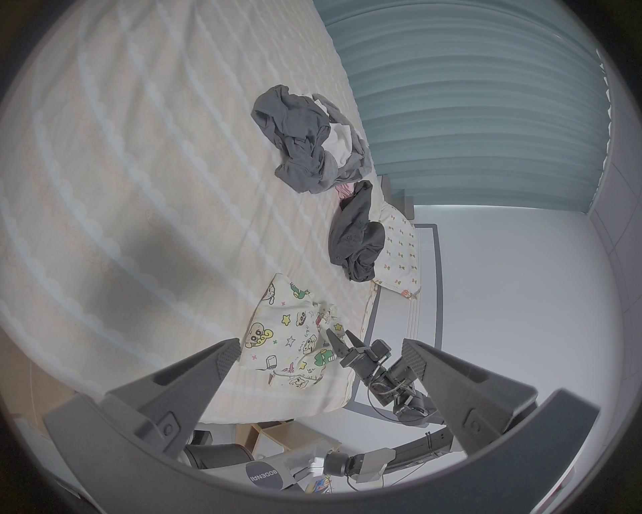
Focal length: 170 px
<question>In terms of distance from the camera, does the point at 335,298 exceed the point at 451,124?
A: No
B: Yes</question>
<answer>A</answer>
<question>Which lies at the greater depth: the point at 318,306 or the point at 177,239?
A: the point at 177,239
B: the point at 318,306</question>
<answer>B</answer>
<question>Between the point at 418,290 and the point at 436,197, which is nearer the lens?
A: the point at 436,197
B: the point at 418,290</question>
<answer>B</answer>
<question>How much distance separates the camera from the point at 173,337?
A: 17.0 cm
B: 6.3 cm
C: 10.3 cm</question>
<answer>A</answer>
<question>Measure the point at 436,197 to the point at 318,306, straight line.
A: 118.2 cm
B: 167.4 cm</question>
<answer>B</answer>
